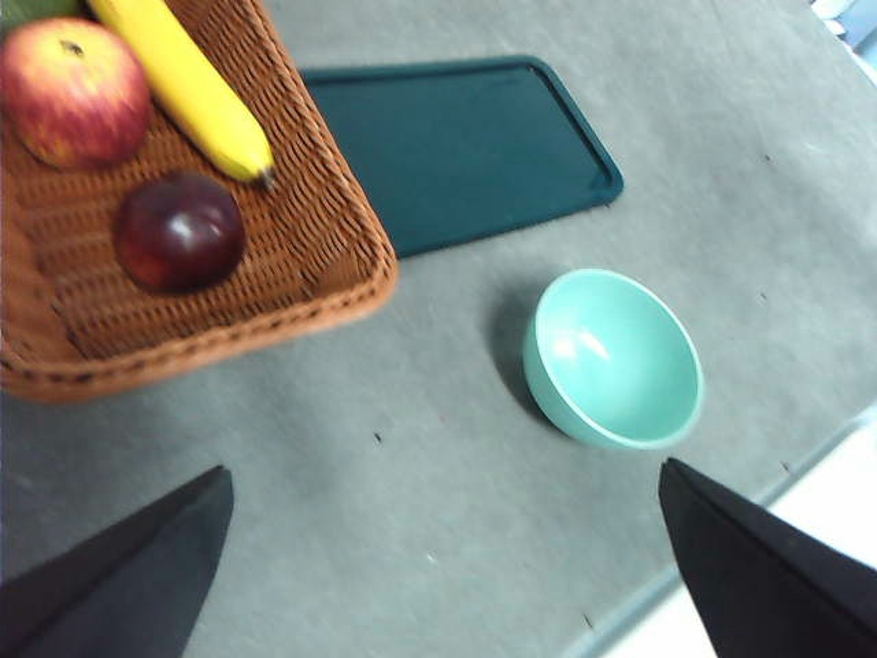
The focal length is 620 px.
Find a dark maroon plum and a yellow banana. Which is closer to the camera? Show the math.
Dark maroon plum: at (181, 232), depth ≈ 29.8 cm
Yellow banana: at (187, 85), depth ≈ 35.9 cm
Comparison: 29.8 < 35.9
Answer: dark maroon plum
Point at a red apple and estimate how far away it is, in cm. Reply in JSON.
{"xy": [74, 91], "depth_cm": 30.4}
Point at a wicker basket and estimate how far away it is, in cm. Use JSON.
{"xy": [302, 259], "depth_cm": 37.9}
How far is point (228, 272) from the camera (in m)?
0.326
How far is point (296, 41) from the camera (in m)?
0.479
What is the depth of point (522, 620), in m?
0.346
